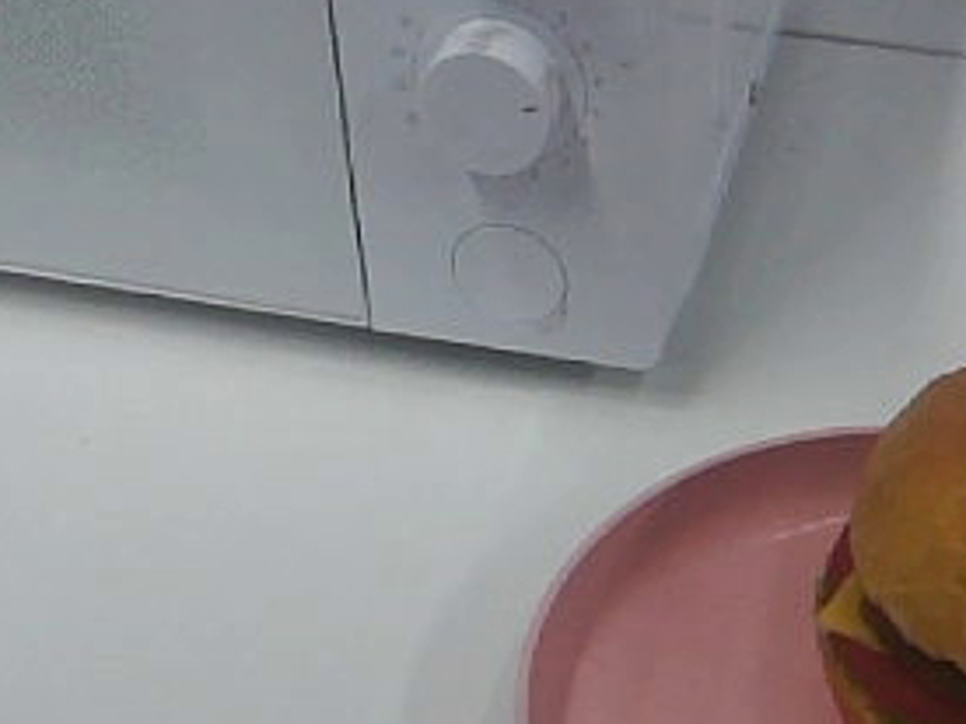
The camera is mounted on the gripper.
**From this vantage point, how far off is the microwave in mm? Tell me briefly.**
Maybe 480 mm.

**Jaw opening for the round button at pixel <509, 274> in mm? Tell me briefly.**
Somewhere near 34 mm.

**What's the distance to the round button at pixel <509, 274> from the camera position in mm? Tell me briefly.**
Its depth is about 519 mm.

